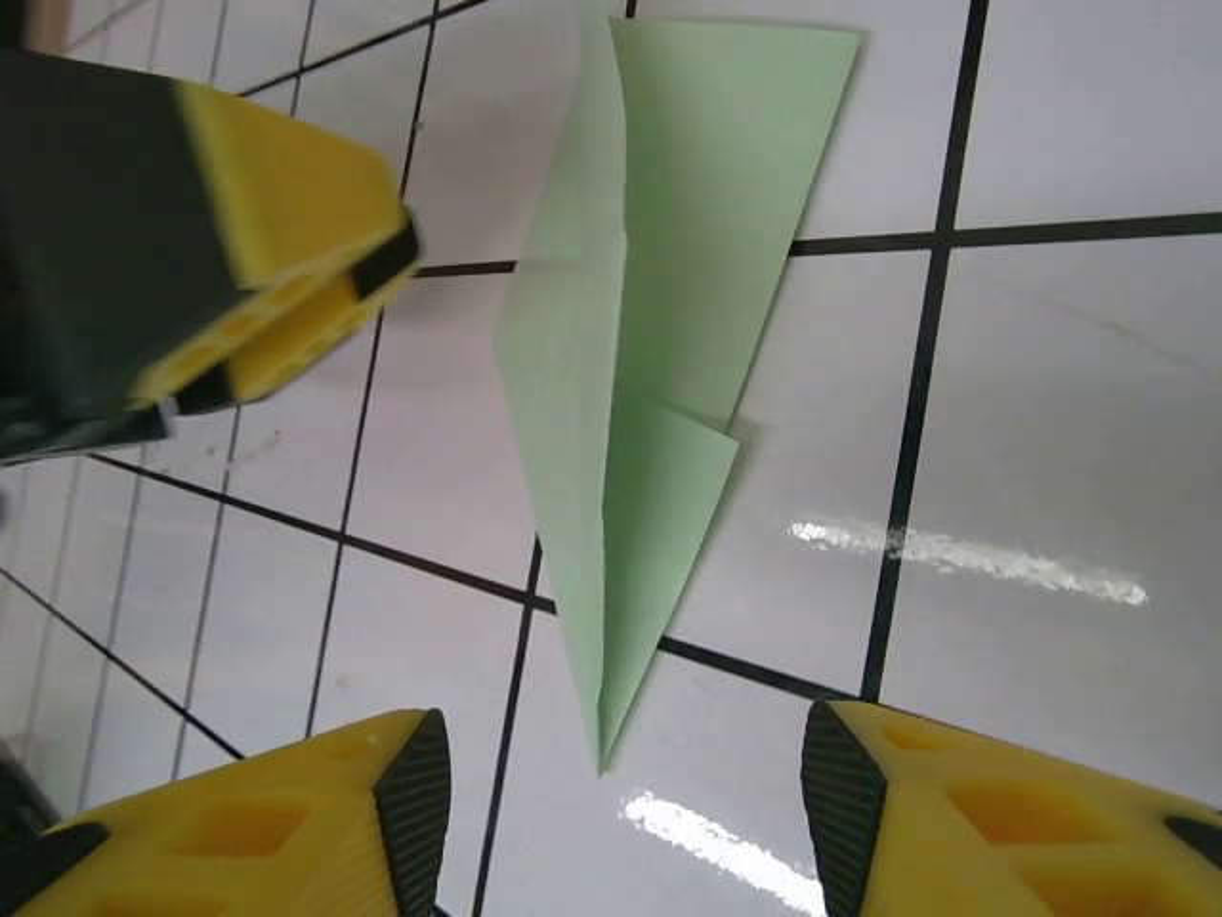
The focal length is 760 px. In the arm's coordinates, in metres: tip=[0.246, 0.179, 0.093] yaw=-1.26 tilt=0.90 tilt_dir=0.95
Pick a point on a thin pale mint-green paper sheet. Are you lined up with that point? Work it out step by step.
Thin pale mint-green paper sheet: at (697, 125)
Where the gripper would land if lowered straight down: (867, 693)
Gap right in the picture ~ -0.030 m
Gap up in the picture ~ 0.147 m
Picture right, in the arm's axes = (cos(yaw), sin(yaw)) = (cos(-1.26), sin(-1.26)) = (0.306, -0.952)
Picture up, in the arm's axes = (-sin(yaw), cos(yaw)) = (0.952, 0.306)
Move = gap right * picture right + gap up * picture up = -0.030 * (0.306, -0.952) + 0.147 * (0.952, 0.306) = (0.131, 0.074) m
New position = tip + move = (0.246, 0.179) + (0.131, 0.074) = (0.377, 0.253) m
Distance to move = sqrt(0.131**2 + 0.074**2) = 0.150 m
Lined up (within 0.02 m)? 0.150 >= 0.02, so no
